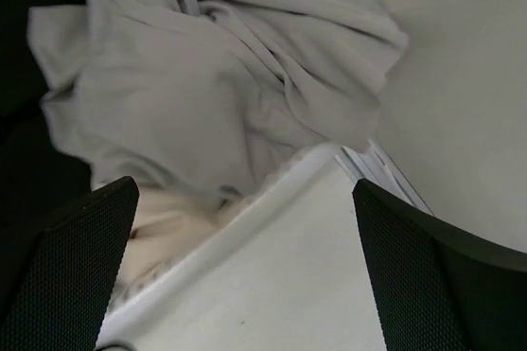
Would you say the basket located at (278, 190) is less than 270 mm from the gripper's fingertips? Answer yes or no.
yes
